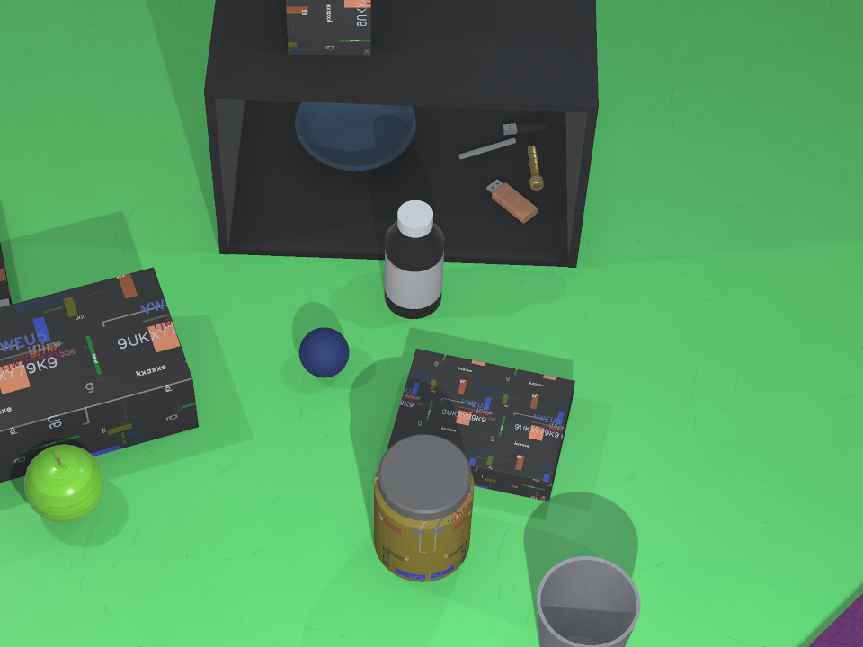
Operator: depth from camera for the bolt located at (534, 170)
[feet] Say it as you would aloud.
Robot: six feet
Operator: What distance is the plug located at (512, 200) from the camera at? [feet] Say it as you would aloud.
Robot: six feet
Operator: Could you check which is nearer to the camera, the jar located at (422, 508) or the spot at pixel (384, 225)?
Robot: the jar located at (422, 508)
Operator: Let me know the depth of the spot at pixel (555, 633). [feet] Say it as you would aloud.
Robot: five feet
Operator: How far back from the lens is the spot at pixel (247, 56)? [feet] Say it as you would aloud.
Robot: five feet
Operator: What's the depth of the spot at pixel (434, 132) in this frame? [feet] Say it as you would aloud.
Robot: six feet
Operator: What's the camera depth reading for the spot at pixel (310, 160)? [feet] Say it as you would aloud.
Robot: six feet
